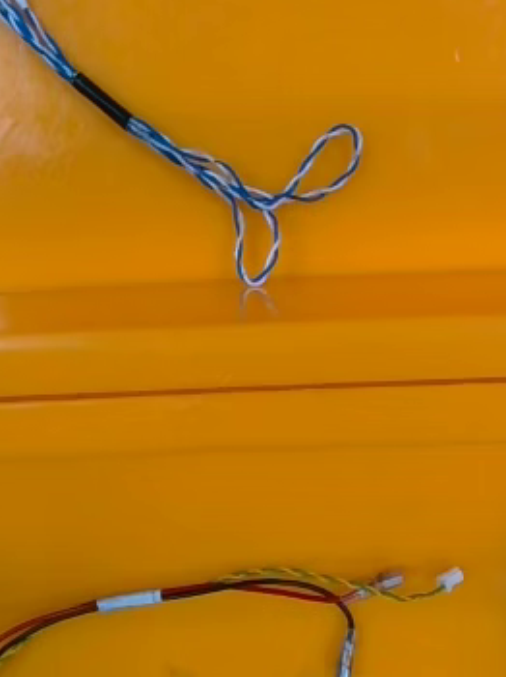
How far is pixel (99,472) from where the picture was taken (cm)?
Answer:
25.2 cm.
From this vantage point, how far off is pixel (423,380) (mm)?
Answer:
180 mm.
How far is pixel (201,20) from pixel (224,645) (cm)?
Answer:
20.1 cm.
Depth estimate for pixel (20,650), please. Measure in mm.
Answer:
264 mm.
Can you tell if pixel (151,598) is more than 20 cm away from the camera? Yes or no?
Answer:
Yes.
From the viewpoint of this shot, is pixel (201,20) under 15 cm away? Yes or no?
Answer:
No.
